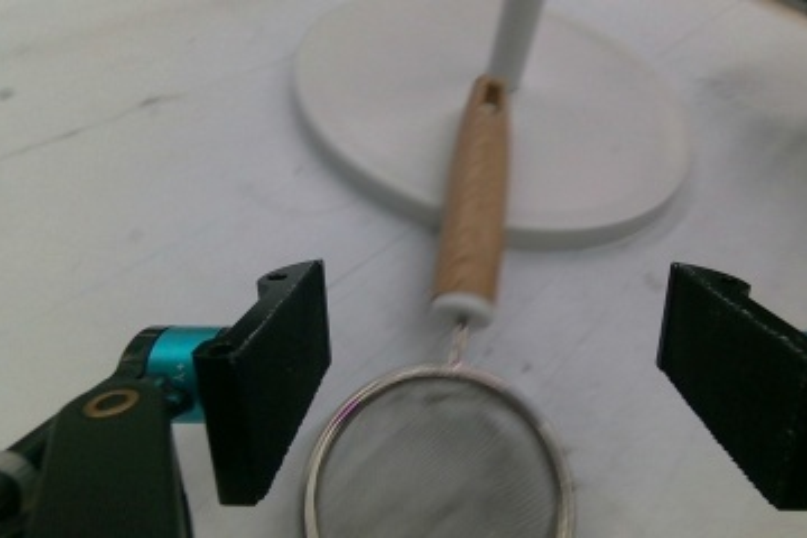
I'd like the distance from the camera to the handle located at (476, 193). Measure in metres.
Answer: 0.173 metres.
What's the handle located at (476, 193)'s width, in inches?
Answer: 0.8 inches.
